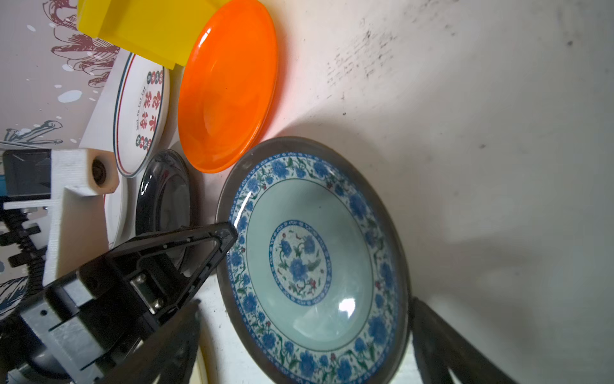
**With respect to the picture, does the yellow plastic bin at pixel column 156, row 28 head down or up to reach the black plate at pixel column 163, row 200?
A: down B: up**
A

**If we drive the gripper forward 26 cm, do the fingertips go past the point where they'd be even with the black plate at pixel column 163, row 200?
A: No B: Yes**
B

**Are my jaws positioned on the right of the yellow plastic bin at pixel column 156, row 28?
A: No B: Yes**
B

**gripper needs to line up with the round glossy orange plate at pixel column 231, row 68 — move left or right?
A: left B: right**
A

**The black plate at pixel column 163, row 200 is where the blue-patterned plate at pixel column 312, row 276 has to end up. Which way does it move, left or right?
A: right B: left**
B

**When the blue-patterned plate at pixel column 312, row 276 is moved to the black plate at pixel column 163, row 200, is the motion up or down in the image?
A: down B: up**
B

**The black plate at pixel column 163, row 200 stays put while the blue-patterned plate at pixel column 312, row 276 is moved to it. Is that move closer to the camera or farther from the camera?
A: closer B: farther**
B

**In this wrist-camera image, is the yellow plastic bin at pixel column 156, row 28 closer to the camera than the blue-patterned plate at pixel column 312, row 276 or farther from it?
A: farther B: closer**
A

